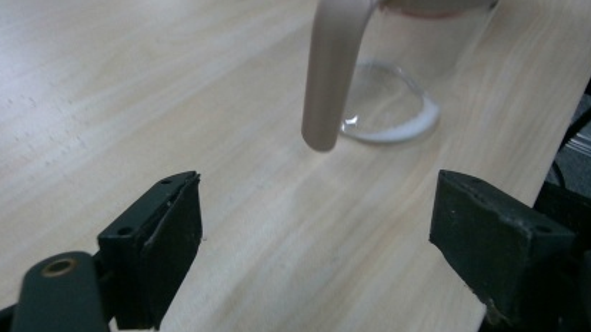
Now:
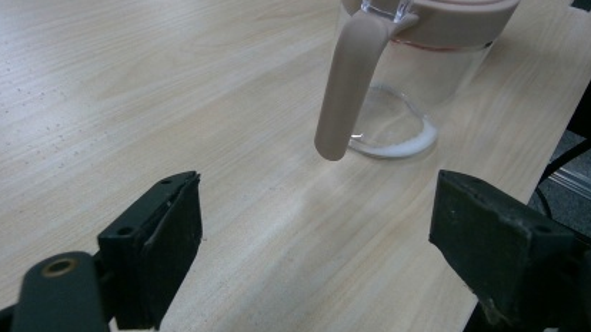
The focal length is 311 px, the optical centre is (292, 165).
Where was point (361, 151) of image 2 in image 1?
[356, 138]
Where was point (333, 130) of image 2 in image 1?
[319, 120]
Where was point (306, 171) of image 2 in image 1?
[296, 165]
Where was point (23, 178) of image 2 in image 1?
out of view
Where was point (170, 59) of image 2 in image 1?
[146, 51]
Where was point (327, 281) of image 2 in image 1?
[323, 287]
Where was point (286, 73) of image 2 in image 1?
[271, 57]
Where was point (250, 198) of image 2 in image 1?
[236, 200]
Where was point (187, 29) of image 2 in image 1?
[163, 17]
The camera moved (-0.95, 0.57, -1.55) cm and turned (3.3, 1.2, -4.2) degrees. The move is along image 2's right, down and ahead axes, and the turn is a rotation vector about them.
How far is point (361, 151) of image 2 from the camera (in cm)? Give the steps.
In image 1: (356, 138)
Lens distortion: small
With the camera's turn undone = (356, 138) rotated by (-3.3, -1.2, 4.2) degrees = (350, 161)
Parallax in x = 350 - 361 = -11 px
Pixels from centre = 350 - 292 = 58 px
Depth = (focal length * move right - pixels from centre * move ahead) / parallax = (311 * (-0.95) - 58 * (-1.55)) / (-11) = (-295.45 - (-89.9)) / (-11) = -205.55 / (-11) = 18.7 cm
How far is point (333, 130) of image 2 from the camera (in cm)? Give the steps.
In image 1: (319, 120)
Lens distortion: small
With the camera's turn undone = (319, 120) rotated by (-3.3, -1.2, 4.2) degrees = (315, 140)
Parallax in x = 315 - 333 = -18 px
Pixels from centre = 315 - 292 = 23 px
Depth = (focal length * move right - pixels from centre * move ahead) / parallax = (311 * (-0.95) - 23 * (-1.55)) / (-18) = (-295.45 - (-35.65)) / (-18) = -259.8 / (-18) = 14.4 cm
